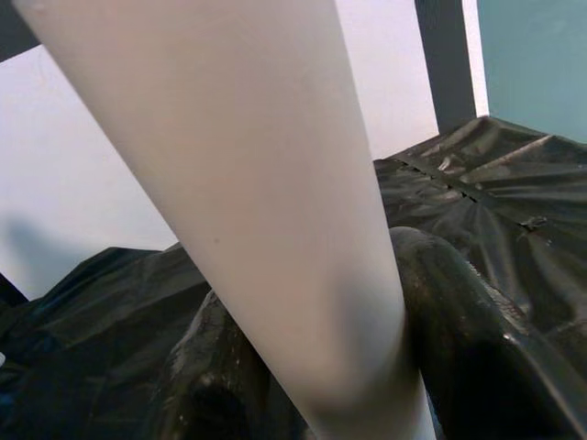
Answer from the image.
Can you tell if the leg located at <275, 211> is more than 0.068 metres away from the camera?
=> No.
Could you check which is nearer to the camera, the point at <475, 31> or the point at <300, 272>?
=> The point at <300, 272>.
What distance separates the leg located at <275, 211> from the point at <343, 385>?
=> 0.034 metres.
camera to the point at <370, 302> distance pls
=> 0.059 metres.
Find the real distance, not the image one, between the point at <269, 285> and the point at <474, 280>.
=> 0.036 metres.
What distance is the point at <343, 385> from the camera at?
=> 0.064 metres.
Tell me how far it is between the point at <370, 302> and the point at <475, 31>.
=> 0.620 metres.
